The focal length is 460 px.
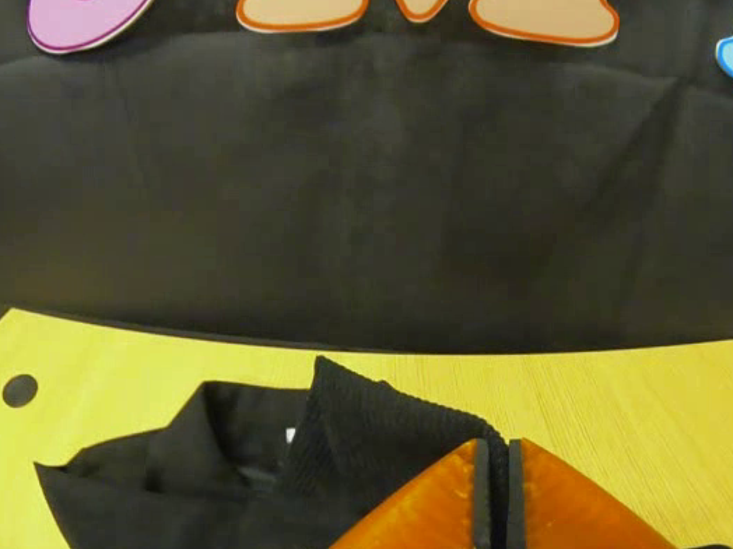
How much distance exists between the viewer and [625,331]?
45.1 cm

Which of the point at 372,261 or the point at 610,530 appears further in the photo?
the point at 372,261

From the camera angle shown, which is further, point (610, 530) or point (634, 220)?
point (634, 220)

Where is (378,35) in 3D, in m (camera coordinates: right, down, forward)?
(-0.005, -0.229, 0.331)

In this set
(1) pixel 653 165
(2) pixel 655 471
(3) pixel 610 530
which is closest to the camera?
(3) pixel 610 530

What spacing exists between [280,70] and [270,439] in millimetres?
354

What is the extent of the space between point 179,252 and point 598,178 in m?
0.438

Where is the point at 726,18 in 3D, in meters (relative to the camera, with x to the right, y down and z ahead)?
(0.322, -0.288, 0.250)

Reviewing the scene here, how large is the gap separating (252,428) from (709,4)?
611 mm

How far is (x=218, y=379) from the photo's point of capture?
41.2 cm

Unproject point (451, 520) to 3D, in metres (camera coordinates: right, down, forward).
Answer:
(0.015, 0.066, 0.089)

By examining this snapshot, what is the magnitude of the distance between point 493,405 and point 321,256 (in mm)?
231

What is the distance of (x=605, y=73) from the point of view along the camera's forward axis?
31.3 centimetres

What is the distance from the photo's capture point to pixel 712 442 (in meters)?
0.292

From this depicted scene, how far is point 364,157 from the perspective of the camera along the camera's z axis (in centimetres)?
38.8

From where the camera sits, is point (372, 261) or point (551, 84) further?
point (372, 261)

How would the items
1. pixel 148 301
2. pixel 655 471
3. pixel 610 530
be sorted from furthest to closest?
pixel 148 301 > pixel 655 471 > pixel 610 530

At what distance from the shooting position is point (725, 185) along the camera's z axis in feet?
1.112

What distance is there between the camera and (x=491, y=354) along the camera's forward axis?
19.16 inches

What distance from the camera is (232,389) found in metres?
0.385

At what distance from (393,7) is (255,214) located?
250 millimetres

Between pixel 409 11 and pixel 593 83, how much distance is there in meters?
0.180

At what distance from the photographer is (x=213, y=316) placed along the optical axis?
1.611ft
